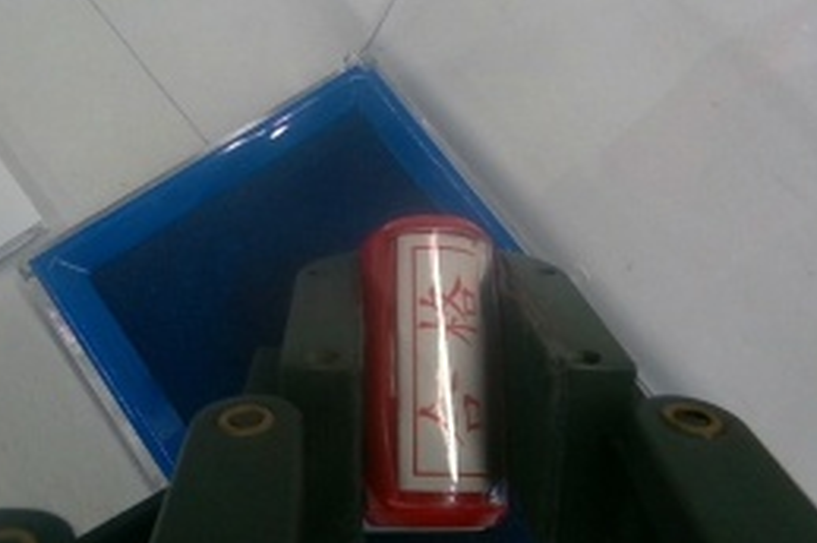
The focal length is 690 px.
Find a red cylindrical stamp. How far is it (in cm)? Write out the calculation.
Position in the image: (433, 437)
Edges: (431, 216), (435, 525)
Size in pixels = √((435 − 431)² + (525 − 216)²) = 309 px
True size ≈ 4.3 cm
Depth = focal length × true size / size in pixels = 690 × 4.3 / 309 = 9.6 cm
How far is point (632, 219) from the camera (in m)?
0.166
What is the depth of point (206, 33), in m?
0.171
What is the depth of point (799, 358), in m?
0.159
